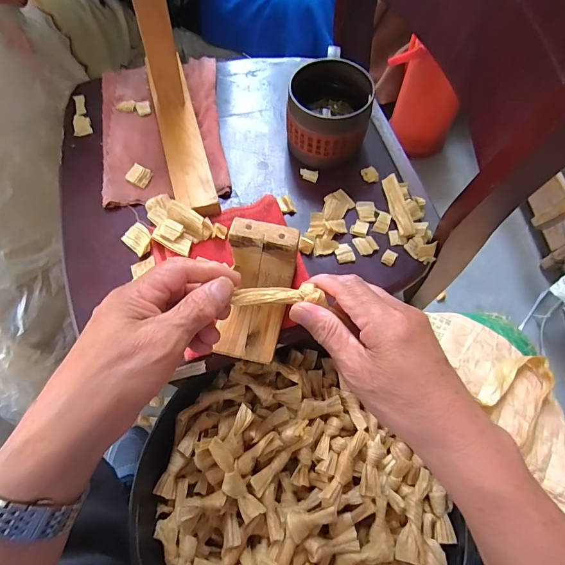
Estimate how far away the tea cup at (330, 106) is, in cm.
42.4
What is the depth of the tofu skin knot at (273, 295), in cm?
27.0
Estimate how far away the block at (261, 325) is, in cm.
32.5
